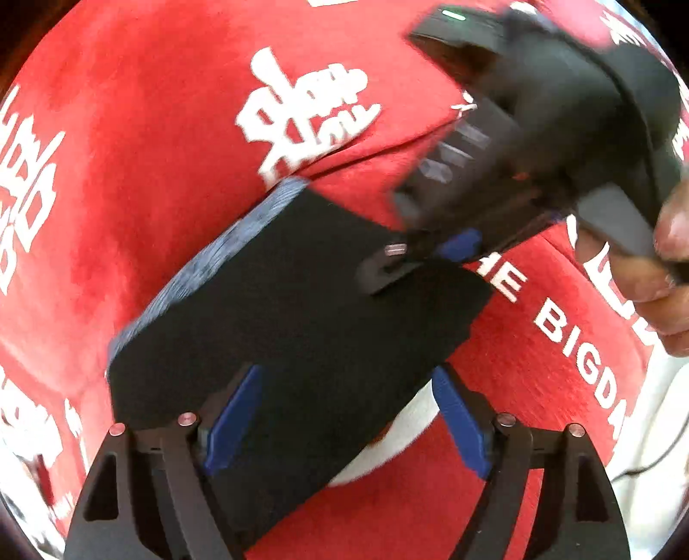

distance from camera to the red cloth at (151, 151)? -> roughly 17.6 centimeters
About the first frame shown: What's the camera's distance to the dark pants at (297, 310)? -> roughly 20.7 centimeters
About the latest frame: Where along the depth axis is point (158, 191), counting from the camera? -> roughly 19.9 centimeters
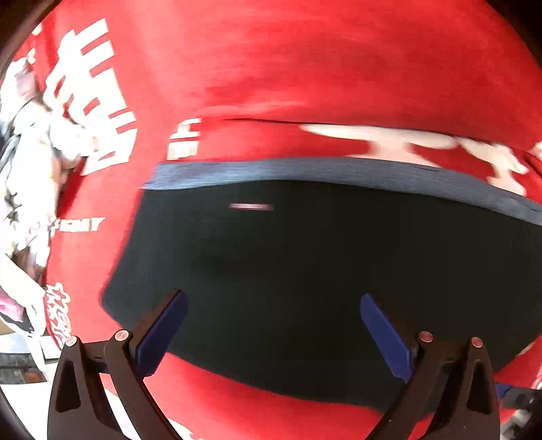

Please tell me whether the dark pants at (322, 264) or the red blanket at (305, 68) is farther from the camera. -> the red blanket
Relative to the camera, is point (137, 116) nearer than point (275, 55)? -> no
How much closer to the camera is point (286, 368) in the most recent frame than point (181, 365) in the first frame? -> 6.2 centimeters
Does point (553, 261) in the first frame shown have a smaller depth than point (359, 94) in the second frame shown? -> no
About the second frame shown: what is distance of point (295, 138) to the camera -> roughly 19.4 centimeters
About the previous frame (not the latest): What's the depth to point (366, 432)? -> roughly 16.2 centimeters
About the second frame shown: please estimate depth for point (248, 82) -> roughly 20.2 centimeters
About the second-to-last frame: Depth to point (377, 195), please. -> roughly 29.4 centimeters
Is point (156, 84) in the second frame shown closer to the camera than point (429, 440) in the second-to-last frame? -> no
